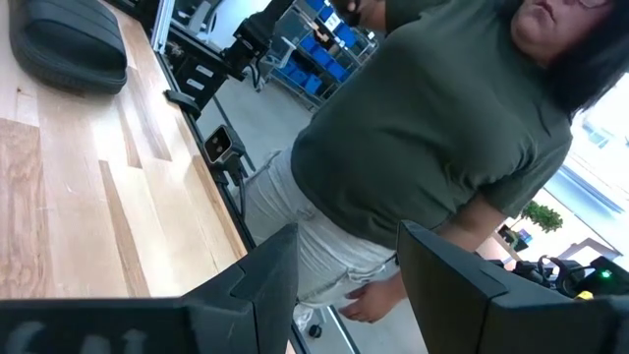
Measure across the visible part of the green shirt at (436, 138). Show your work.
Physical size ≈ 39.3 cm
Edges: (371, 240), (509, 28)
Size in the image = √((509 − 371)² + (240 − 28)²) = 253 px
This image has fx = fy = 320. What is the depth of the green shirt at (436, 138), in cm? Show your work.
Distance from the camera = focal length × physical size ÷ size in the image = 320 × 39.3 ÷ 253 = 49.7 cm
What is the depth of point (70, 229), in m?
0.225
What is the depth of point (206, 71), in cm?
76.2
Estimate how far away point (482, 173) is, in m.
0.466
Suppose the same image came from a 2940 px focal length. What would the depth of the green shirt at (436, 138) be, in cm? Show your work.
Distance from the camera = focal length × physical size ÷ size in the image = 2940 × 39.3 ÷ 253 = 456.7 cm
